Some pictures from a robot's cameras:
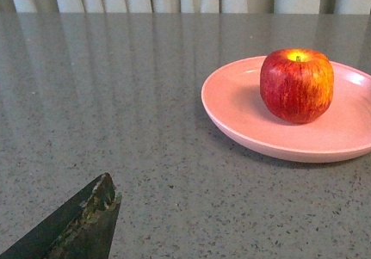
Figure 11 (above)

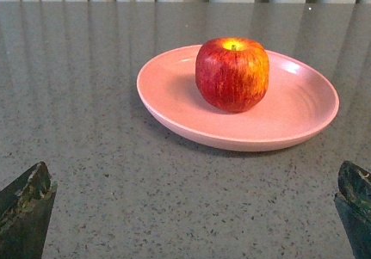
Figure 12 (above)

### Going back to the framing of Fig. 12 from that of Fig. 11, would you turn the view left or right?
Right.

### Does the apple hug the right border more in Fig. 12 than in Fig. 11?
No.

